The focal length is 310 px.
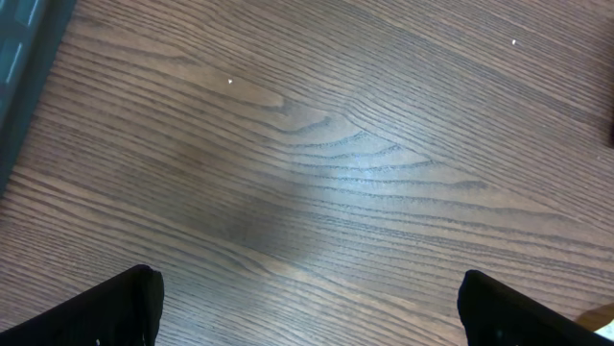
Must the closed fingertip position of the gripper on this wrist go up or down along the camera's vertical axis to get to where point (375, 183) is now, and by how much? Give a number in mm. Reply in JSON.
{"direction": "up", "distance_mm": 26}

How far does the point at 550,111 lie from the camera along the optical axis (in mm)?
270

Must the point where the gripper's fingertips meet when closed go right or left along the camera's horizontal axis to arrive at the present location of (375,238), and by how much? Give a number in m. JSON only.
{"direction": "right", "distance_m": 0.057}

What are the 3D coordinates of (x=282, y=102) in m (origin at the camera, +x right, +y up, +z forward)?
(-0.021, 0.057, 0.248)

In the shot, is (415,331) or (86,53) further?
(415,331)

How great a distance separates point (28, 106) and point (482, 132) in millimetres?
353

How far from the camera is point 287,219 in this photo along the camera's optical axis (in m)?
0.252

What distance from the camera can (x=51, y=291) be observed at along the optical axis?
23.8 centimetres

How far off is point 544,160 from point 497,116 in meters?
0.059

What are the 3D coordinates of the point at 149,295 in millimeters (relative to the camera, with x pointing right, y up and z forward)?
(-48, -37, 93)

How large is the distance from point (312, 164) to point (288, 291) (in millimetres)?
106

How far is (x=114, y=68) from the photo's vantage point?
0.234 m

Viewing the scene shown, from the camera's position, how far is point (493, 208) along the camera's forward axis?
0.269m

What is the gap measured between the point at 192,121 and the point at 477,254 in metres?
0.263

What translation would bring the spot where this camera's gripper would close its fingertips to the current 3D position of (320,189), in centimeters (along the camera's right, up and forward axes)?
(1.1, 2.1, 15.9)

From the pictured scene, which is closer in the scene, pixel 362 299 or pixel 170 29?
pixel 170 29

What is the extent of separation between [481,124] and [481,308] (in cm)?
22.1

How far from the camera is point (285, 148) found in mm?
250

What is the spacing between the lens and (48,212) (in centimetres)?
23.5

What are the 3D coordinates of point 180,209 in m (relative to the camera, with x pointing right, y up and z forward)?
(-0.100, -0.027, 0.244)

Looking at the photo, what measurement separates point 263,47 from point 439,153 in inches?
6.64

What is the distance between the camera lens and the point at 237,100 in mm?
244

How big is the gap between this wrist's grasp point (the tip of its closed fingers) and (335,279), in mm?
173

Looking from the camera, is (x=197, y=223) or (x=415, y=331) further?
(x=415, y=331)

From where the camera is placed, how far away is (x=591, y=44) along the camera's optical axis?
0.271 metres
